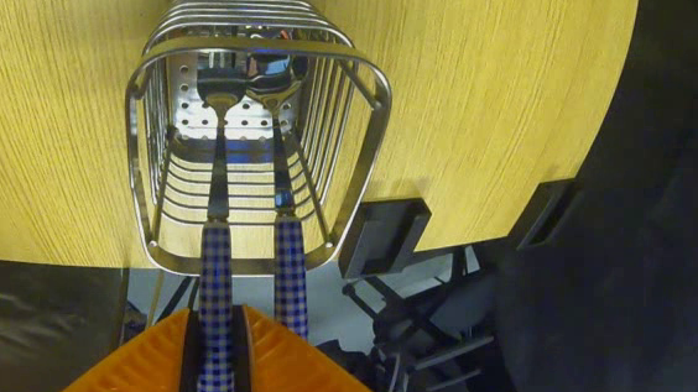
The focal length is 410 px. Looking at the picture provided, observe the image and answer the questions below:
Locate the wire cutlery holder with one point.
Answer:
(159, 102)

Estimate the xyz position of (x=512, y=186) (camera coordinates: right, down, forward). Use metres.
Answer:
(0.144, -0.006, 0.333)

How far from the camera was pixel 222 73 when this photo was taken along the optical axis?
170mm

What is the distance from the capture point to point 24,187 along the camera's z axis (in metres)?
0.21

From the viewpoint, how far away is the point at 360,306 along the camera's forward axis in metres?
1.51

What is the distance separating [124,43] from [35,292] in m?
0.36

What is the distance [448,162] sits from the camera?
28.8 cm

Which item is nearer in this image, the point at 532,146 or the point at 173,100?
the point at 173,100

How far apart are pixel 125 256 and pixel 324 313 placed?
1.50 m

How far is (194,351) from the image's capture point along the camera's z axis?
107 millimetres

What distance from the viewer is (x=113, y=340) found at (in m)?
0.39

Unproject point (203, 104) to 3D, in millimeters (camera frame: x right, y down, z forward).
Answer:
(-69, -51, 181)

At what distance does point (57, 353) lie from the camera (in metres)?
0.31

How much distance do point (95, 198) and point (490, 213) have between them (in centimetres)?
31.9

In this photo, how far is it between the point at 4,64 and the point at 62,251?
18.2 cm

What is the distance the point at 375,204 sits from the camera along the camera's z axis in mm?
291

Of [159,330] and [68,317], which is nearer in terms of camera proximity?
[159,330]

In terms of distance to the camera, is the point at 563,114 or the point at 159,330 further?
the point at 563,114
